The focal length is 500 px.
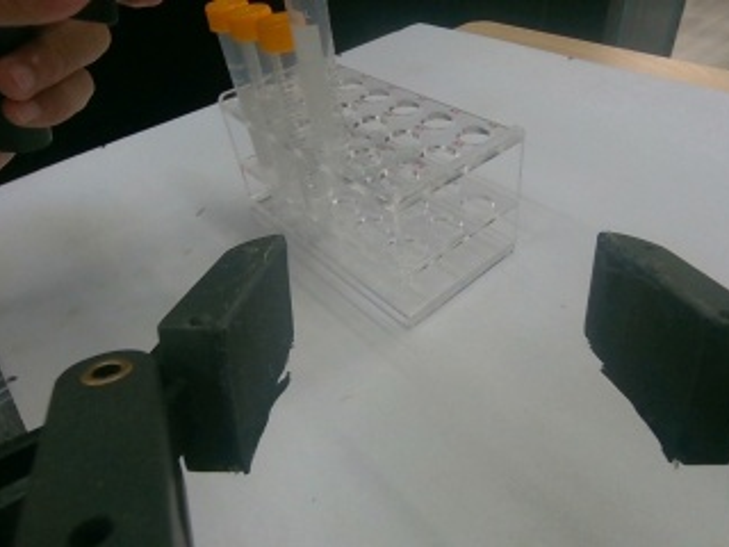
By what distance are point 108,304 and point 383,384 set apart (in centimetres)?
16.3

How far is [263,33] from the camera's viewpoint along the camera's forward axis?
0.710ft

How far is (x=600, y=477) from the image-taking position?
0.567 ft

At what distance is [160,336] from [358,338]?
16.8 cm

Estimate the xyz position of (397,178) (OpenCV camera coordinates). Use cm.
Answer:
(1.5, -4.0, 21.2)

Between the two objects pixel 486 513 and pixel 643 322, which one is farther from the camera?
pixel 486 513

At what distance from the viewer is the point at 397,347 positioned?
230 millimetres

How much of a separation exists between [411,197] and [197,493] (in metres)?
0.140

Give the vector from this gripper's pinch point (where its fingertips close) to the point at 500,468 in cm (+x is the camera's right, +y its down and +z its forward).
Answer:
(3.3, 6.6, 7.0)

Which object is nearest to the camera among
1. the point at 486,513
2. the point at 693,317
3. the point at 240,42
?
the point at 693,317

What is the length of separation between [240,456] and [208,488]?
134 mm

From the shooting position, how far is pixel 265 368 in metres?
0.087

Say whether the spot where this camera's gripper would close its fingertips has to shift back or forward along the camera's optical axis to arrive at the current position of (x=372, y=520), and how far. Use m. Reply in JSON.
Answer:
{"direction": "forward", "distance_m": 0.063}

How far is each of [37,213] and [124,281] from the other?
0.120 m

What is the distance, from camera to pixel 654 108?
366 mm

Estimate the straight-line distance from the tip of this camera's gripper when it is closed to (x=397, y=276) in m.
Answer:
0.151

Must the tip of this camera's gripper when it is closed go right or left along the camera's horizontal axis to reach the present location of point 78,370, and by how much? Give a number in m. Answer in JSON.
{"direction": "left", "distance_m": 0.057}

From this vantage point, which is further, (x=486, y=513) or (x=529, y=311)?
(x=529, y=311)

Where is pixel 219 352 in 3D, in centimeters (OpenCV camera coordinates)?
(-2.0, 1.1, 7.2)

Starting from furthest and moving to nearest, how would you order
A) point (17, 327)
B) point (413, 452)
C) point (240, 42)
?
point (17, 327), point (240, 42), point (413, 452)

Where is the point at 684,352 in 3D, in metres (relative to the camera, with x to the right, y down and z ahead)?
(0.049, 0.012, 0.072)

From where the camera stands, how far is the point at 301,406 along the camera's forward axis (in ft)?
0.701

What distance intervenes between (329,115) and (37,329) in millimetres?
192

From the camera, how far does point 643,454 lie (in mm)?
176

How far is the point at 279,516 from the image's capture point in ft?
0.595

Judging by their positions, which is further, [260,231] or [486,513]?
[260,231]

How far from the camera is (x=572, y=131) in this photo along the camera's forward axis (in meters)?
0.356
